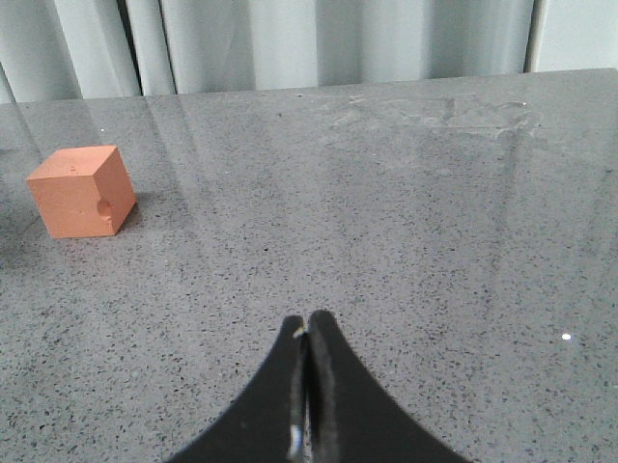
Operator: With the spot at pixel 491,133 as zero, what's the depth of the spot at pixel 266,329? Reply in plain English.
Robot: Around -0.222 m, I think.
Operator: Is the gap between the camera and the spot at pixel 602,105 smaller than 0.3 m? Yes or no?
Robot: No.
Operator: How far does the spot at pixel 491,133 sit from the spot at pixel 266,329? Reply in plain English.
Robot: Around 0.365 m.
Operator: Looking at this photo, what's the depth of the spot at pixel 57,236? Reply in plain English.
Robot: It's 0.432 m away.
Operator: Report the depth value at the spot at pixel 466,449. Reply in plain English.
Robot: About 0.239 m.
